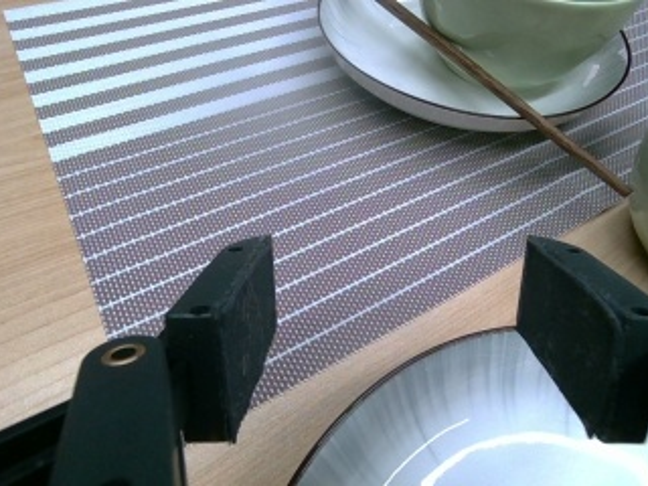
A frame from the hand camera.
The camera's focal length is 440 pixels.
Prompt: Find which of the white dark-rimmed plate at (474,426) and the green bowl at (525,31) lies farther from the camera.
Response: green bowl

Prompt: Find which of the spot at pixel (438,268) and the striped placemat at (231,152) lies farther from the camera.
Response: striped placemat at (231,152)

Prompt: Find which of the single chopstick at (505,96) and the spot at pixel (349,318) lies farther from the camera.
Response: single chopstick at (505,96)

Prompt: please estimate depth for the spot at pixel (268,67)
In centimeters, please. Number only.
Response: 26.9

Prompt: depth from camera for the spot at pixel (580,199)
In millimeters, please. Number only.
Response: 215

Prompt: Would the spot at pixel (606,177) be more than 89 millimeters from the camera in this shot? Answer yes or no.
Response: Yes

